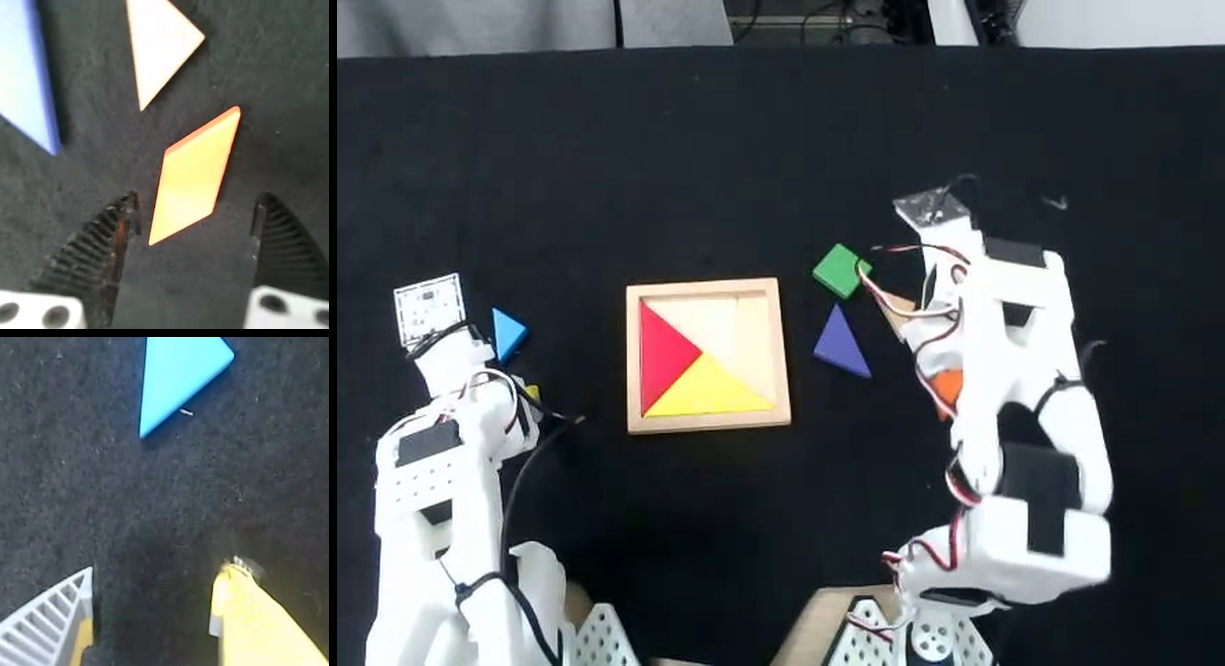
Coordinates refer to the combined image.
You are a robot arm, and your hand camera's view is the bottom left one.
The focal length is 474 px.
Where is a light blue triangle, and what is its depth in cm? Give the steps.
Location: (181, 353)
Endpoints: (145, 351), (233, 359)
Size in the image = √((233 − 145)² + (359 − 351)²) = 88 px
Real size ≈ 2.5 cm
Depth = focal length × real size / size in the image = 474 × 2.5 / 88 = 13.5 cm
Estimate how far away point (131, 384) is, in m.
0.144
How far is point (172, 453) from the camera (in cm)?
14.3
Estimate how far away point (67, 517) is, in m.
0.144
